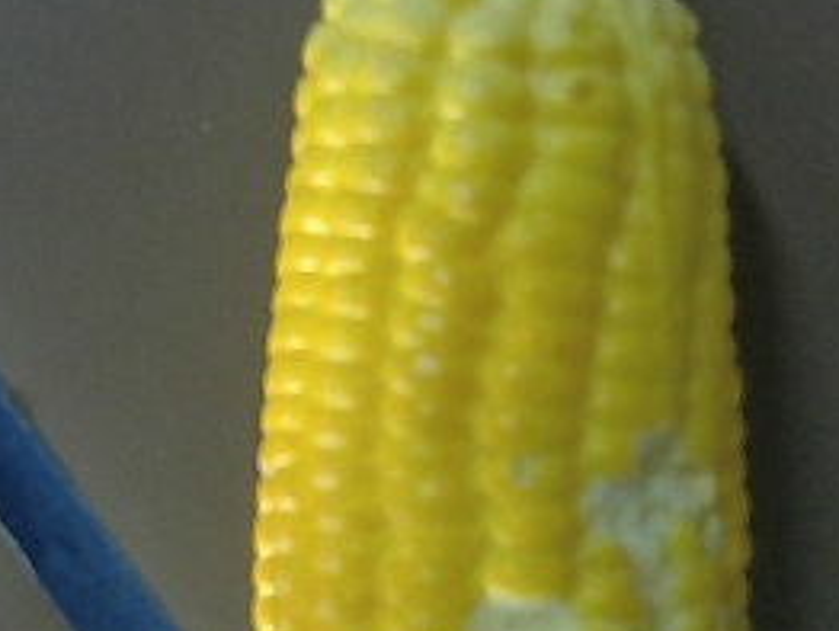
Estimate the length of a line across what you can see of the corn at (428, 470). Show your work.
Physical span ~ 4.5 cm
Edges: (260, 470), (741, 470)
Span in pixels = 741 - 260 = 481 px
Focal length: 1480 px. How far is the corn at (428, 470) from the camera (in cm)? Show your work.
Distance = focal length * physical span / span in pixels = 1480 * 4.5 / 481 = 13.8 cm
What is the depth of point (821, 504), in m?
0.172
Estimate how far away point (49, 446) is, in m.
0.169
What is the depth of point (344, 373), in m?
0.129
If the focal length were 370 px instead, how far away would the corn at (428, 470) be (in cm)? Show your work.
Distance = focal length * physical span / span in pixels = 370 * 4.5 / 481 = 3.5 cm
